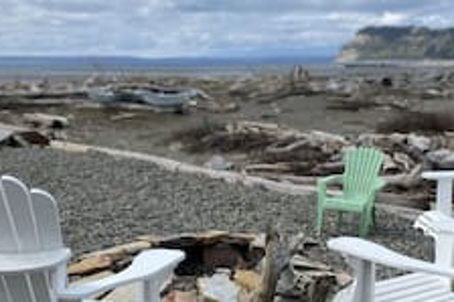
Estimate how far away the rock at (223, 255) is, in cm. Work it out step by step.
Endpoints: (203, 255), (242, 254)
True size ≈ 26.4 cm
Size in the image = √((242 − 203)² + (255 − 254)²) = 39 px
Focal length ≈ 830 px
Distance = focal length × true size / size in the image = 830 × 26.4 / 39 = 561.8 cm
